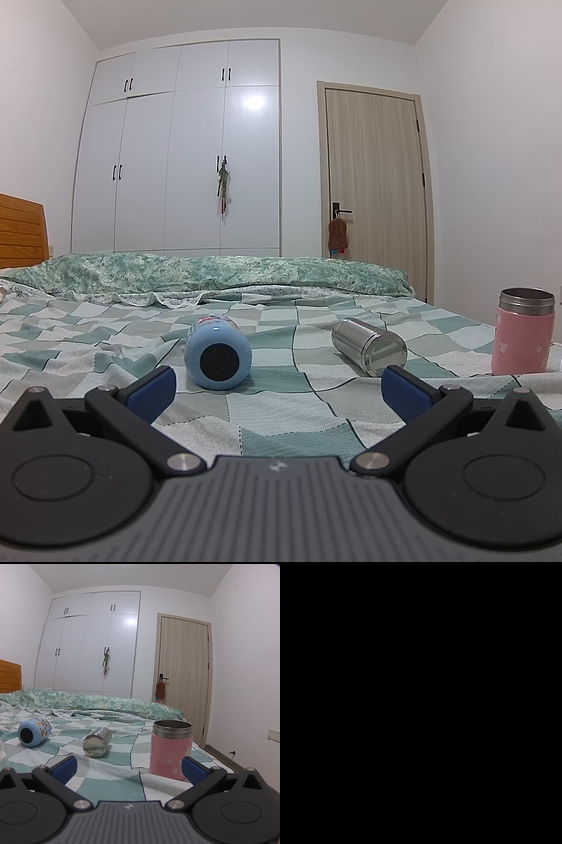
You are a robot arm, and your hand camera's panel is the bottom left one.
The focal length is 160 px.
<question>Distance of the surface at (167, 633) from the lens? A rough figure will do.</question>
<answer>~8 feet</answer>
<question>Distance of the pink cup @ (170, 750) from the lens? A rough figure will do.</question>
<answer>~1 foot</answer>
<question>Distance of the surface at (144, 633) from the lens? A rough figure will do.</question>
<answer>~8 feet</answer>
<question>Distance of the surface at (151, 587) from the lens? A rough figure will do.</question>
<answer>~8 feet</answer>
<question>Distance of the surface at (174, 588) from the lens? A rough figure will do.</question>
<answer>~8 feet</answer>
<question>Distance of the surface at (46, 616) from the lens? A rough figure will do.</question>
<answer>~8 feet</answer>
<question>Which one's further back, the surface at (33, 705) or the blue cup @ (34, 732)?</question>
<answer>the surface at (33, 705)</answer>
